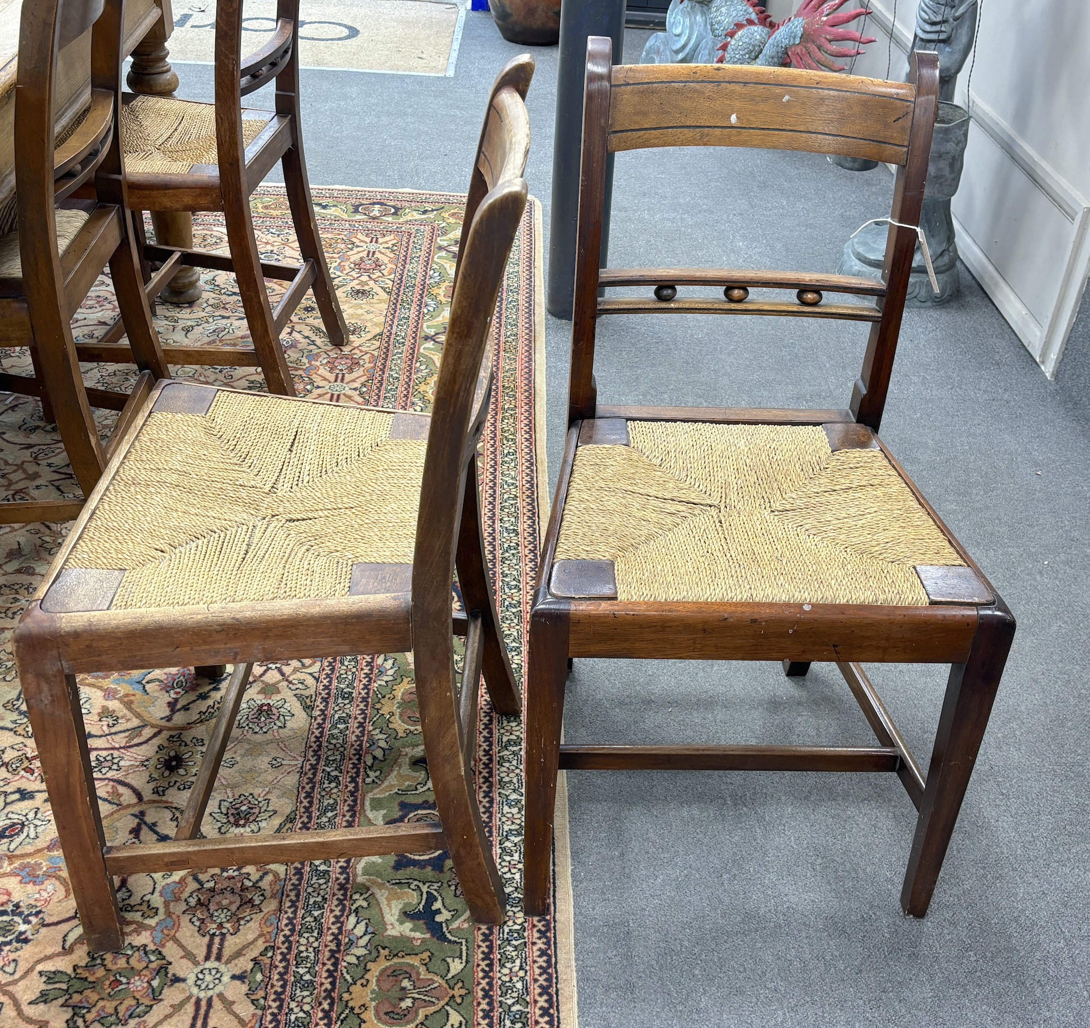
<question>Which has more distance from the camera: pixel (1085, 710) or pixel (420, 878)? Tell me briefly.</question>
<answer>Pixel (1085, 710).</answer>
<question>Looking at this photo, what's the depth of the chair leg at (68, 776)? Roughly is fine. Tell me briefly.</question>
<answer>The camera is 1.9 metres from the chair leg at (68, 776).</answer>
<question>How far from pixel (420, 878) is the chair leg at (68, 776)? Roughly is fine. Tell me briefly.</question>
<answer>About 0.5 metres, straight-line.</answer>
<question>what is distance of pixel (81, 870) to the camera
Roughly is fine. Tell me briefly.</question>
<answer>About 1.9 metres from the camera.</answer>
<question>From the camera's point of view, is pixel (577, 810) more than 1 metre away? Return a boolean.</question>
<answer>true</answer>
